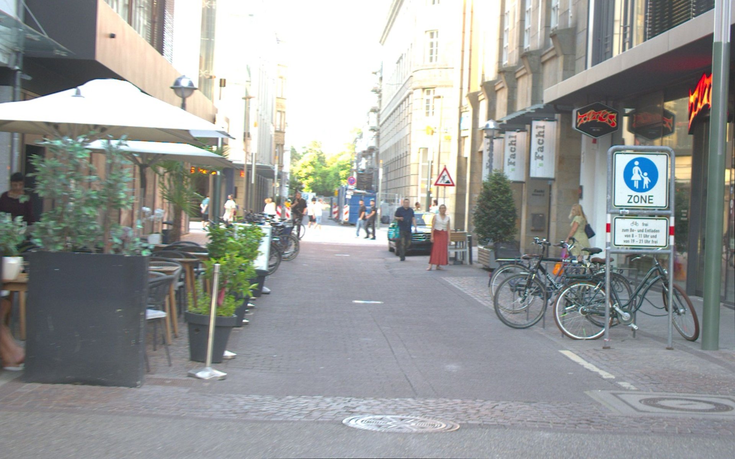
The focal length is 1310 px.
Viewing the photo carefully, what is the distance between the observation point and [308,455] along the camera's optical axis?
7.81 m

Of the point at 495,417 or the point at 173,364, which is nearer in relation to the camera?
the point at 495,417

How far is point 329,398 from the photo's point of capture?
1041 centimetres

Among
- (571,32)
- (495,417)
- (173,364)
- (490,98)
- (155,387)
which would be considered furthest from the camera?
(490,98)

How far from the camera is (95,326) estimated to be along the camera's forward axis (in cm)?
990

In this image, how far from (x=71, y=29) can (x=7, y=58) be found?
1575 millimetres

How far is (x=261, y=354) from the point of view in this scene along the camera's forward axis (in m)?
13.4

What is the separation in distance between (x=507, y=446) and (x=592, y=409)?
214cm

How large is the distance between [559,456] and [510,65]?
131 feet

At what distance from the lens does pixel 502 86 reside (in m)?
47.1

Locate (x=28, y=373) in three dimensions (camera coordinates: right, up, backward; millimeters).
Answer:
(-2726, -1198, -10641)

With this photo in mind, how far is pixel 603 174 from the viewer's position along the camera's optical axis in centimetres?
2985

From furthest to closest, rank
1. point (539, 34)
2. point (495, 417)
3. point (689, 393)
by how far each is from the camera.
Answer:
point (539, 34), point (689, 393), point (495, 417)

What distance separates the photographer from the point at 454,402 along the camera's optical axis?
10.3 metres

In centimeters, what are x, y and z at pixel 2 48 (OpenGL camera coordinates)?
(-537, 259, -1943)

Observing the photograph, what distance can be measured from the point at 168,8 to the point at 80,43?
54.6 ft

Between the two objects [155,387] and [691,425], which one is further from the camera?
[155,387]

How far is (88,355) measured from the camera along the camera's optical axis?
991 cm

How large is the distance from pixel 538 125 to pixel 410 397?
2745 centimetres

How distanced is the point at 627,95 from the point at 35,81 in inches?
463

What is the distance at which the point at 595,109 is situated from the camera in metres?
27.1

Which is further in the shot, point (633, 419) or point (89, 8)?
point (89, 8)

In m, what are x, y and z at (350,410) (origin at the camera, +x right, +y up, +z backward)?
(-0.11, -1.35, -9.61)
